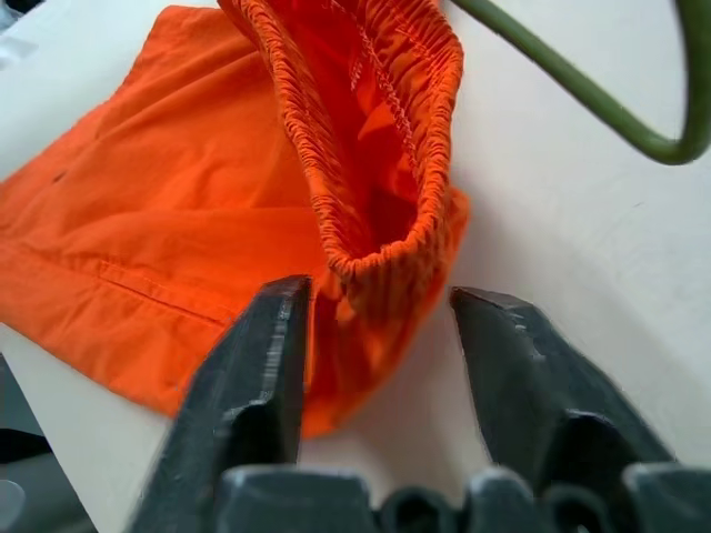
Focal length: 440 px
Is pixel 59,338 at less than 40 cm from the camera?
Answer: yes
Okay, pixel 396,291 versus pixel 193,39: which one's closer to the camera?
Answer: pixel 396,291
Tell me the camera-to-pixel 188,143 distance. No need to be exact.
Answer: 22 cm
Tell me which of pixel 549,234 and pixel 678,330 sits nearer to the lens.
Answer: pixel 678,330
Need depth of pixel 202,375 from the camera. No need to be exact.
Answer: 6 cm
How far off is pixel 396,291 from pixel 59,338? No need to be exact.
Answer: 15 cm
